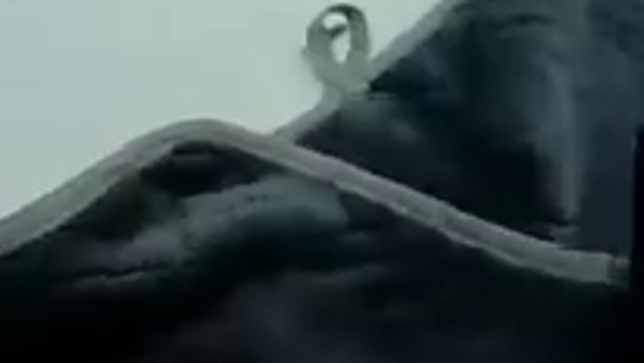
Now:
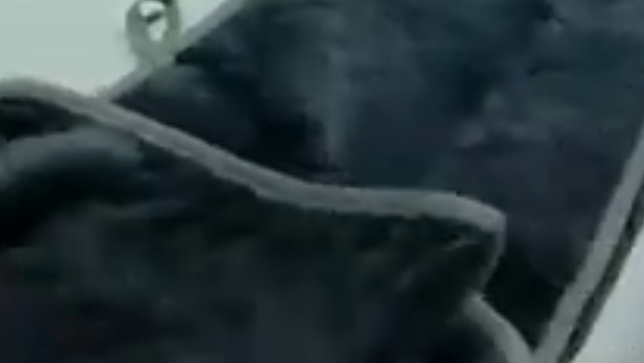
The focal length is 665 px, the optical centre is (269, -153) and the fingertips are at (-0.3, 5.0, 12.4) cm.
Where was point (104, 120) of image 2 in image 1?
[297, 168]
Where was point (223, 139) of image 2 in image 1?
[436, 187]
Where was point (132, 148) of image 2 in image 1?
[335, 204]
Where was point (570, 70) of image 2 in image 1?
out of view
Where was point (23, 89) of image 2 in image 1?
[200, 133]
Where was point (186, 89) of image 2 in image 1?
[383, 123]
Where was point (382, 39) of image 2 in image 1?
[602, 59]
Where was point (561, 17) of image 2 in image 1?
out of view
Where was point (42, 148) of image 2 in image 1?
[226, 211]
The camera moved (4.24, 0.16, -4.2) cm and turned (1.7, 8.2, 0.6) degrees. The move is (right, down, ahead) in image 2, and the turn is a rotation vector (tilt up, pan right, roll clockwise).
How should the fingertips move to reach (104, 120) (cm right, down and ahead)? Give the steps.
Match in image 1: (297, 168)
Lens distortion: too large to triangulate
Depth ≈ 21.7 cm
Right of the camera ≈ -5.8 cm
Down from the camera ≈ 9.7 cm
From the fingertips = (right, down, depth) - fingertips = (-5.8, 9.7, 21.7) - (-0.3, 5.0, 12.4) = (-5.5, 4.7, 9.3) cm
Would closing now pinch that exact spot? no
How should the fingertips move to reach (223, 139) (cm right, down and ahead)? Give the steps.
Match in image 1: (436, 187)
Lens distortion: too large to triangulate
Depth ≈ 22.1 cm
Right of the camera ≈ -1.6 cm
Down from the camera ≈ 10.4 cm
From the fingertips = (right, down, depth) - fingertips = (-1.6, 10.4, 22.1) - (-0.3, 5.0, 12.4) = (-1.3, 5.4, 9.7) cm
Would closing now pinch that exact spot? no
